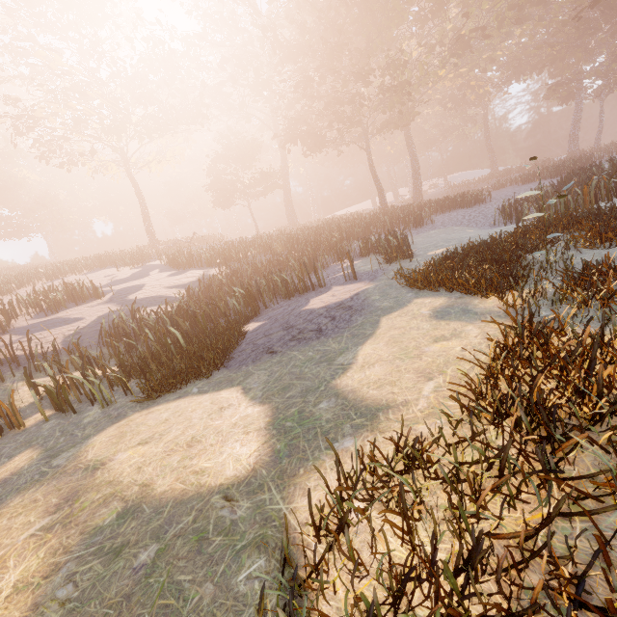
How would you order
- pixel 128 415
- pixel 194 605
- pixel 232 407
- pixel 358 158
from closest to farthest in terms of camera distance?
pixel 194 605 → pixel 232 407 → pixel 128 415 → pixel 358 158

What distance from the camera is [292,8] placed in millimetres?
34438

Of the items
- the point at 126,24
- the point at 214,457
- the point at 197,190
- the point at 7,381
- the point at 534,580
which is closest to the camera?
the point at 534,580

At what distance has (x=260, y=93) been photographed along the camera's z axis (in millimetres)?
35312

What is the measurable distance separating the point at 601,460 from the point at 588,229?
7.89 metres

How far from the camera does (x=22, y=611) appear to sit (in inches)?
104

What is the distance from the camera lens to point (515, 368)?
339cm

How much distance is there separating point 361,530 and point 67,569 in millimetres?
2828

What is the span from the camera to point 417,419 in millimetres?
3422

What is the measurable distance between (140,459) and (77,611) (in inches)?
77.6

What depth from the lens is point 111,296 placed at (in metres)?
17.6

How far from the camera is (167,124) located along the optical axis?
28.1 meters

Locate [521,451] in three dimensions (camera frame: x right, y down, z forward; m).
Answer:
(1.69, 1.14, 2.46)

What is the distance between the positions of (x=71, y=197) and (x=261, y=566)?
92219mm

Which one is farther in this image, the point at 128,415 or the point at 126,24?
the point at 126,24

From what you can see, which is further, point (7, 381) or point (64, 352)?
point (64, 352)

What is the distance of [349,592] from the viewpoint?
2041 mm

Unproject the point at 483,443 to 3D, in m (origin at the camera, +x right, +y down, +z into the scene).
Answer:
(1.54, 1.19, 2.71)

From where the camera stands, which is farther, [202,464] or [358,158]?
[358,158]

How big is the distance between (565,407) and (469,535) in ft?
5.91

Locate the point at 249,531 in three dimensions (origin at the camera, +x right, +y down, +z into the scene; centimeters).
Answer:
(-52, 196, 271)

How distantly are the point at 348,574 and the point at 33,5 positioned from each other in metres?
40.0

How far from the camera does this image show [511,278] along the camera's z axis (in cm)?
619
